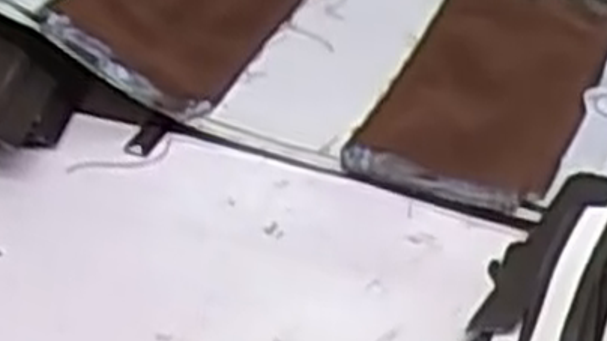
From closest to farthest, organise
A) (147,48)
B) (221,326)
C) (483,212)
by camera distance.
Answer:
(221,326), (483,212), (147,48)

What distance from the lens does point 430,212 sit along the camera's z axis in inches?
25.91

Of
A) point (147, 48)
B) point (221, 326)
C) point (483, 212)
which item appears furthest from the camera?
point (147, 48)

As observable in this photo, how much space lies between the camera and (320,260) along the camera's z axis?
0.631 m

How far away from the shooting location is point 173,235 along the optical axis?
63.8 cm

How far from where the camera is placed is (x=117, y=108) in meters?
0.702

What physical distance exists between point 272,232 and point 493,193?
0.125 m

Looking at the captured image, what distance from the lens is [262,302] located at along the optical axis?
60.1 centimetres

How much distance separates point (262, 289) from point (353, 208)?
0.277 ft

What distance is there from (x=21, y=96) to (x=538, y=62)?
313mm

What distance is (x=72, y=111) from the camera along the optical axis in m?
0.702

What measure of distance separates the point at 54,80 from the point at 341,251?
0.653ft

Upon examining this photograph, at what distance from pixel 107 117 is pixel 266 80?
0.100 meters

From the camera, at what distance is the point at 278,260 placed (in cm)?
63.1

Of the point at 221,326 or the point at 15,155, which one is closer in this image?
the point at 221,326

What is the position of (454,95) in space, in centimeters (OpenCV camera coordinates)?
(9.3, -4.6, 72.7)

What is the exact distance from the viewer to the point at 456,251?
0.637 m

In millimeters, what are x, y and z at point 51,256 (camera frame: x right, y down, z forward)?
(-129, 44, 624)

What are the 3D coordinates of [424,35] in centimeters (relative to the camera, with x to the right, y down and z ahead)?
(7.8, -8.7, 76.5)

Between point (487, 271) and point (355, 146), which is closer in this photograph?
point (487, 271)

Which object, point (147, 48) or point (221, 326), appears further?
point (147, 48)

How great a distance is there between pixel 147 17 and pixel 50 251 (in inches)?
7.95

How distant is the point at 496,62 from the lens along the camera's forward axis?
74.7cm
